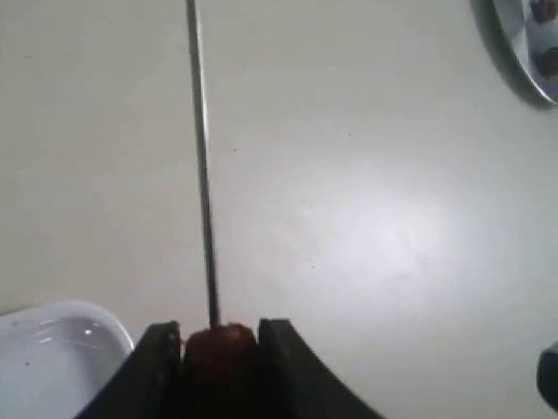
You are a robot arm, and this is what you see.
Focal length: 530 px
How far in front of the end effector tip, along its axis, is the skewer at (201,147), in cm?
18.4 cm

